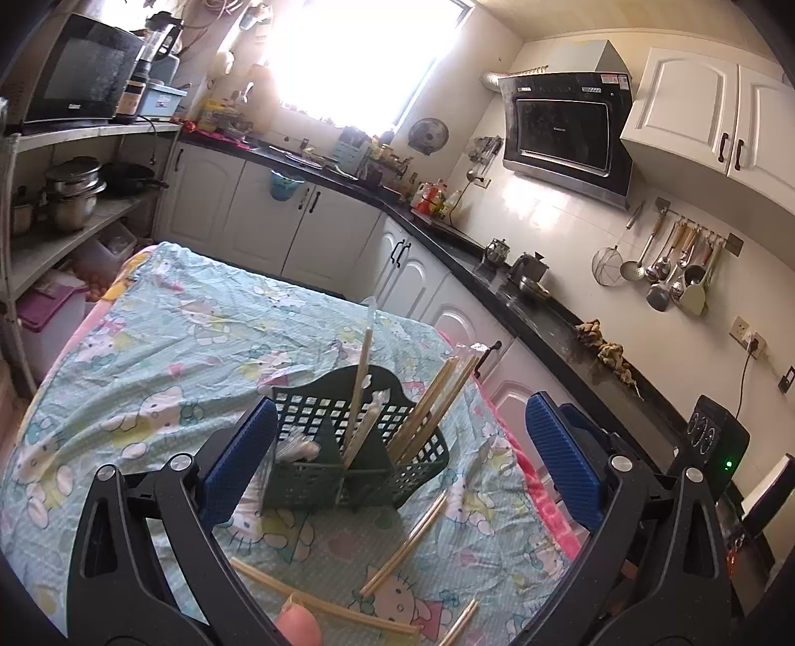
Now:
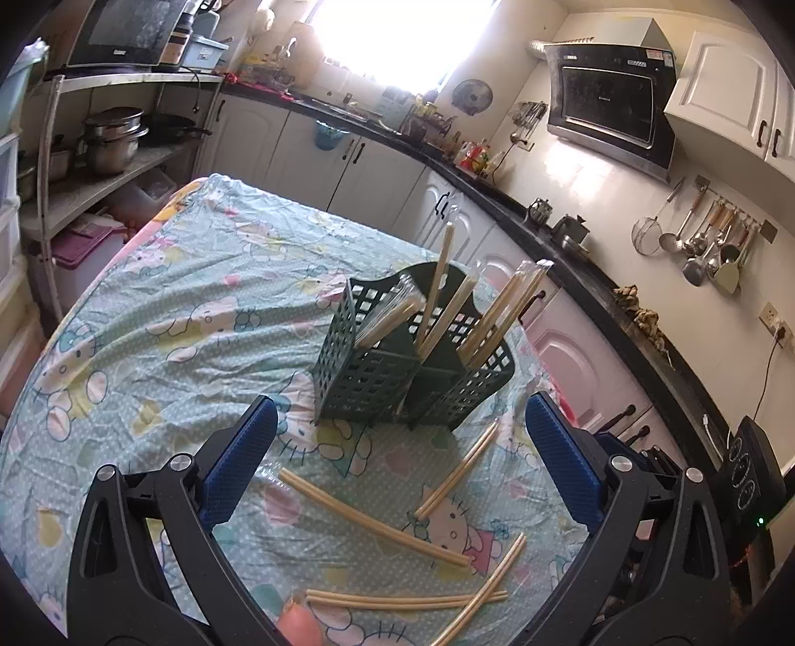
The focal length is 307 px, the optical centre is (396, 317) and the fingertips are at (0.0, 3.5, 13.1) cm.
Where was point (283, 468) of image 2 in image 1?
[232, 557]
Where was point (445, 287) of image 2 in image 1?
[371, 386]
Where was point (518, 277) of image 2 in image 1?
[452, 362]
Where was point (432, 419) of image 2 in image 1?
[375, 501]
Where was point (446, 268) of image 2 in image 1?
[369, 369]
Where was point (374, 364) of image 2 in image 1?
[300, 472]
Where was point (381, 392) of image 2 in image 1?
[314, 490]
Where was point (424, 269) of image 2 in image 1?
[346, 373]
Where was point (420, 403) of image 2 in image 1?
[356, 493]
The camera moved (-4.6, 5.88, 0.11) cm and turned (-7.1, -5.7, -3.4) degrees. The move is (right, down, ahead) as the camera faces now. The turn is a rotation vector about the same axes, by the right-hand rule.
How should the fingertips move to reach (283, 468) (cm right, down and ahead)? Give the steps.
Same point in image 1: (232, 557)
Lens distortion: too large to triangulate
Depth ≈ 22.3 cm
Right of the camera ≈ -9.6 cm
Down from the camera ≈ 12.8 cm
Offset = (right, down, depth) - fingertips = (-9.6, 12.8, 22.3) - (0.0, 3.5, 13.1) = (-9.6, 9.3, 9.2) cm
Between the fingers? no
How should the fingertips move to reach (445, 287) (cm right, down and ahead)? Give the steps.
Same point in image 1: (371, 386)
Lens distortion: small
Corrected for the turn = (371, 386) rotated by (7.1, 5.7, 3.4) degrees = (399, 346)
Parallax in y = 346 - 287 = 59 px
Pixels from centre = 346 - 317 = 29 px
Depth = (focal length × move down - pixels from centre × move ahead) / parallax = (307 × 5.88 - 29 × 0.11) / 59 = (1805.16 - 3.19) / 59 = 1801.97 / 59 = 30.5 cm
Right of the camera = (x - centre x) × depth / focal length = (445 - 396) × 30.5 / 307 = 4.9 cm
Down from the camera = (y - centre y) × depth / focal length = (287 - 317) × 30.5 / 307 = -3.0 cm
Offset = (right, down, depth) - fingertips = (4.9, -3.0, 30.5) - (0.0, 3.5, 13.1) = (4.9, -6.5, 17.4) cm
Between the fingers? no
